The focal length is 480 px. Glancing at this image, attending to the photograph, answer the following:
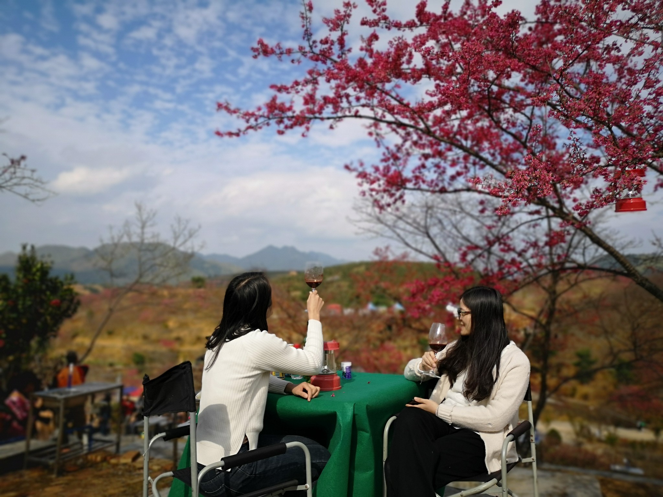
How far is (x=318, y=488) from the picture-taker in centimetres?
226

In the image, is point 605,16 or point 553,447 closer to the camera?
point 605,16

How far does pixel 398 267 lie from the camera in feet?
29.6

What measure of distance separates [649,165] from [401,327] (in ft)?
16.6

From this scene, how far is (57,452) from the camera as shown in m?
5.19

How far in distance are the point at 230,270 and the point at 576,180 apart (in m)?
19.9

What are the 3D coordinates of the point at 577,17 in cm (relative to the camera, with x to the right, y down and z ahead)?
(158, -148, 305)

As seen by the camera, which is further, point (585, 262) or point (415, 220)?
point (415, 220)

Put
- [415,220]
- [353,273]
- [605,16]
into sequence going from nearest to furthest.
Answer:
1. [605,16]
2. [415,220]
3. [353,273]

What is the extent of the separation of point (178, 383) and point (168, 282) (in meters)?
8.50

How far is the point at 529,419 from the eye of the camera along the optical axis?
105 inches

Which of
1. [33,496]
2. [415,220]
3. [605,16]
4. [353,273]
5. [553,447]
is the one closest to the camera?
[605,16]

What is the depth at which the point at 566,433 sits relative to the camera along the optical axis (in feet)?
33.1

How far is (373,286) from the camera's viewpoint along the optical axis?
899 cm

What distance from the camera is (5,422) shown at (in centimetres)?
775

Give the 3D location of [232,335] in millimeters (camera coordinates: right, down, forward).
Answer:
(-467, 407, 2240)

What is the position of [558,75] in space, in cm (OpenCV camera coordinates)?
(140, -107, 294)

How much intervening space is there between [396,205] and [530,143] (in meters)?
3.02

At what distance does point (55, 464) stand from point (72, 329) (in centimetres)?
1214

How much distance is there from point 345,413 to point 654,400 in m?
9.58

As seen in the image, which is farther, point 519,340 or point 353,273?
point 353,273

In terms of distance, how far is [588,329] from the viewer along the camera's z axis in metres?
8.82

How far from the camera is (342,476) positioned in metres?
2.23
